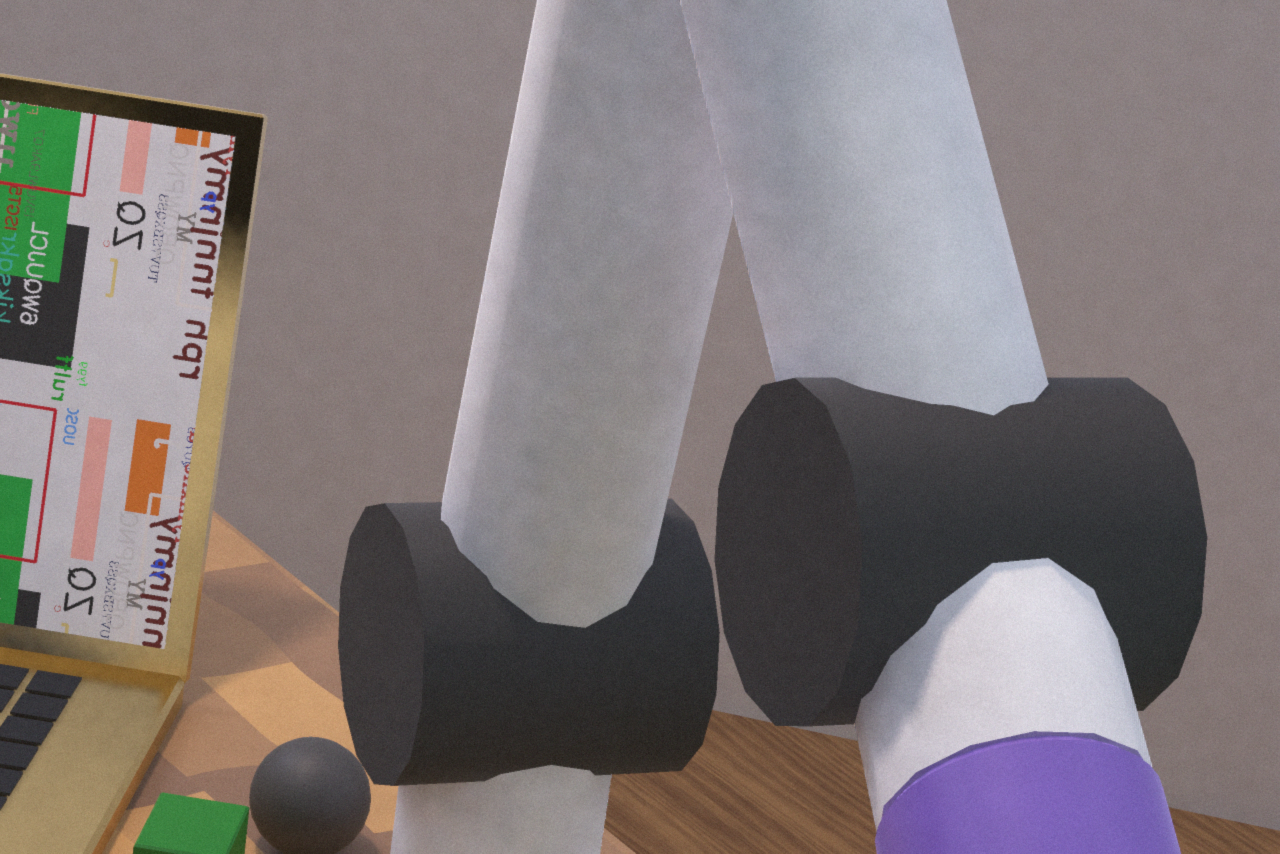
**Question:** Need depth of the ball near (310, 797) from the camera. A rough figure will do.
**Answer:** 1020 mm

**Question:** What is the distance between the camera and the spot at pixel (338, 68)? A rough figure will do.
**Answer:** 3170 mm

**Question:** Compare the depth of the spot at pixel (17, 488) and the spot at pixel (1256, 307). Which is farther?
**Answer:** The spot at pixel (1256, 307)

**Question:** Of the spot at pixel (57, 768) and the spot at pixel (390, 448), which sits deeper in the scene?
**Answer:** The spot at pixel (390, 448)

